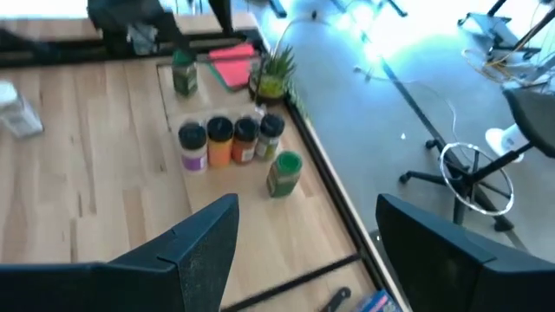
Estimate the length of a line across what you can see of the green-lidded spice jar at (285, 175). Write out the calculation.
Physical size ≈ 5.3 cm
Endpoints: (269, 170), (298, 180)
Apparent size = √((298 − 269)² + (180 − 170)²) = 31 px
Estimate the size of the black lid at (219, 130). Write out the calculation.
Physical size ≈ 4.4 cm
Endpoints: (219, 116), (219, 141)
Apparent size = 141 − 116 = 25 px
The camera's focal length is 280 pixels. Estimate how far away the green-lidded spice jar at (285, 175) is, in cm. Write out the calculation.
Distance = focal length × physical size / apparent size = 280 × 5.3 / 31 = 47.9 cm
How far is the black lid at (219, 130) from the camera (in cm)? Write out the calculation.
Distance = focal length × physical size / apparent size = 280 × 4.4 / 25 = 49.3 cm
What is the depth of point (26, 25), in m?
0.697
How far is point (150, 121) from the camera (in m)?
0.633
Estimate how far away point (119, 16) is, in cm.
27.3
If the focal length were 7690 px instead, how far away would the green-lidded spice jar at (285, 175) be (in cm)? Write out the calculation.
Distance = focal length × physical size / apparent size = 7690 × 5.3 / 31 = 1314.7 cm
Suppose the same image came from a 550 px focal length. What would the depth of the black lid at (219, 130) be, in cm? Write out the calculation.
Distance = focal length × physical size / apparent size = 550 × 4.4 / 25 = 96.8 cm
